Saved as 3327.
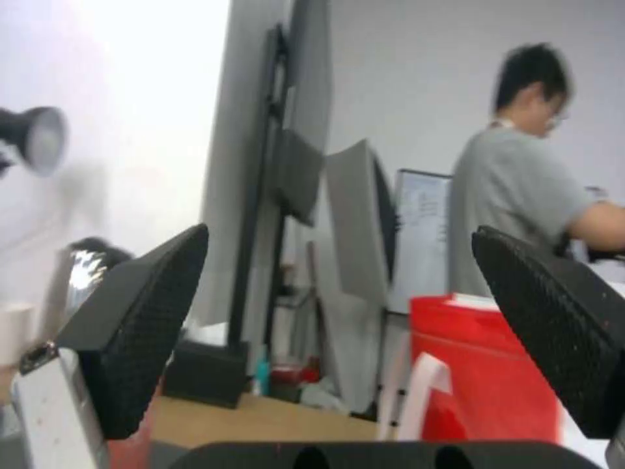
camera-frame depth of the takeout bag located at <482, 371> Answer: About 28 centimetres
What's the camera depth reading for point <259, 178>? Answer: About 97 centimetres
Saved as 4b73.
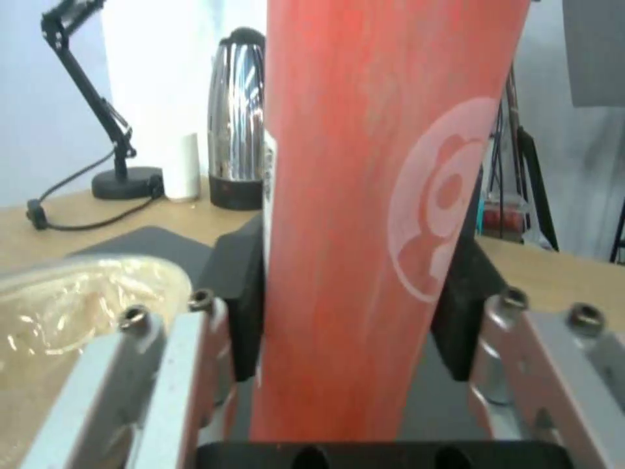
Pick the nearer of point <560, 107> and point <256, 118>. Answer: Point <256, 118>
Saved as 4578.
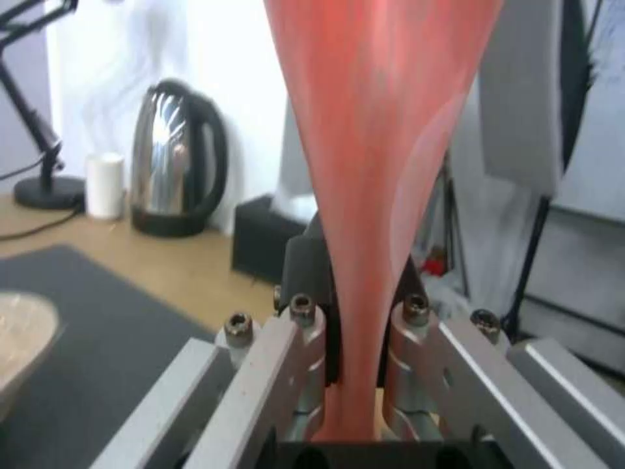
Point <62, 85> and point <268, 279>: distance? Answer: About 88 centimetres
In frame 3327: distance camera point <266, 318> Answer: About 146 centimetres
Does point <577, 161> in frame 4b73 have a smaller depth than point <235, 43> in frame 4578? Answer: No
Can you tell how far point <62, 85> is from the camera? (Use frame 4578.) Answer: About 96 centimetres
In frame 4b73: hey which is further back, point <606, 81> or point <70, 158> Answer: Point <606, 81>
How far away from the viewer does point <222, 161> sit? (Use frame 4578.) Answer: About 65 centimetres
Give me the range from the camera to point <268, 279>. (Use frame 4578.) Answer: About 57 centimetres
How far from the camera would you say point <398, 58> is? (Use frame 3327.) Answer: About 290 centimetres
